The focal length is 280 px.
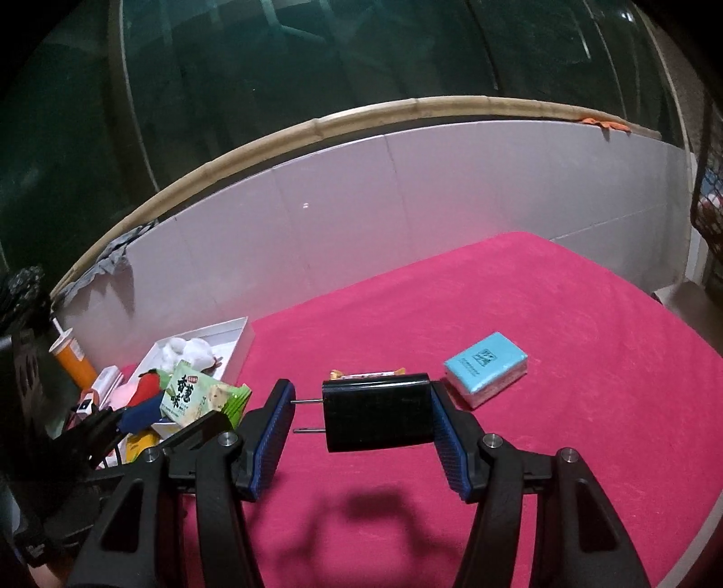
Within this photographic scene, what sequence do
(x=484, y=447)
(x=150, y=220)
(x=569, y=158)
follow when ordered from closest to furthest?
(x=484, y=447) < (x=150, y=220) < (x=569, y=158)

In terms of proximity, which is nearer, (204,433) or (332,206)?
(204,433)

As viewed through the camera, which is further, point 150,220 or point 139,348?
point 139,348

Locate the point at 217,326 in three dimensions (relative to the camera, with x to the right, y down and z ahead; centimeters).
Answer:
(-25.0, 2.5, 45.4)

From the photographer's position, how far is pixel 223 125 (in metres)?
0.475

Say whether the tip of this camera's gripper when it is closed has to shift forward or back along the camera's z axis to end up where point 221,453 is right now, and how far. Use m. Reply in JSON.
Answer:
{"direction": "back", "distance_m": 0.064}

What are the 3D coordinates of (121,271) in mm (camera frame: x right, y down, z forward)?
(-456, -80, 391)

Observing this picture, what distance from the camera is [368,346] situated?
0.357m

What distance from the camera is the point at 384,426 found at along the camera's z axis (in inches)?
4.01

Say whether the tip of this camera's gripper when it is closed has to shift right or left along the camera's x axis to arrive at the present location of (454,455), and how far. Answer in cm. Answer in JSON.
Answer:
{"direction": "right", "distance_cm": 2.9}

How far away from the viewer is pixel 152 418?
0.514ft

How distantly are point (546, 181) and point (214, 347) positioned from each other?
780 millimetres

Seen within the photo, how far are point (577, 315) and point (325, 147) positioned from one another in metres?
0.477

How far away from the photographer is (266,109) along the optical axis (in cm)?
48.8

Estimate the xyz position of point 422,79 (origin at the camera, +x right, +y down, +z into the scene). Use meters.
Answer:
(0.165, -0.592, 0.508)

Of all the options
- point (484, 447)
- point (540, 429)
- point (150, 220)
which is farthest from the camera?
point (150, 220)

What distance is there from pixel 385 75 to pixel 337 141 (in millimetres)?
304

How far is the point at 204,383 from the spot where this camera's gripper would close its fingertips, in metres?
0.109

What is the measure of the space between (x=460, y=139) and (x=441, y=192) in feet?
0.374

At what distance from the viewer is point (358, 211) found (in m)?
0.455

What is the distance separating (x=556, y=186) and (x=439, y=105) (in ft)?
1.095

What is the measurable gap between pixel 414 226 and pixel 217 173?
0.371 m

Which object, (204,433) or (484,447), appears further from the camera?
(204,433)

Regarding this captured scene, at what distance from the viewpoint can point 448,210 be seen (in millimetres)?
478

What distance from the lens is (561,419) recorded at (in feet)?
0.610

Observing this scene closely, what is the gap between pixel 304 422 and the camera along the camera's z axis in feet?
0.923

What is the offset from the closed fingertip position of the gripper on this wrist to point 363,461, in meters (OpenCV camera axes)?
(0.004, 0.097, 0.096)
